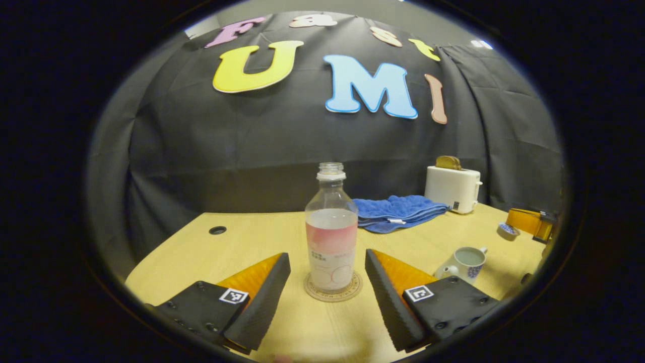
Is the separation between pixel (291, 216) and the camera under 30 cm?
Nope.
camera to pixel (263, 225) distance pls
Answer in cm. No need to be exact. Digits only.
45
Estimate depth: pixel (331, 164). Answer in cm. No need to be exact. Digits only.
18
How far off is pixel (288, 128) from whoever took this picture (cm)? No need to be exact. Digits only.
46
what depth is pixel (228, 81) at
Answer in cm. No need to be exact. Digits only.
39
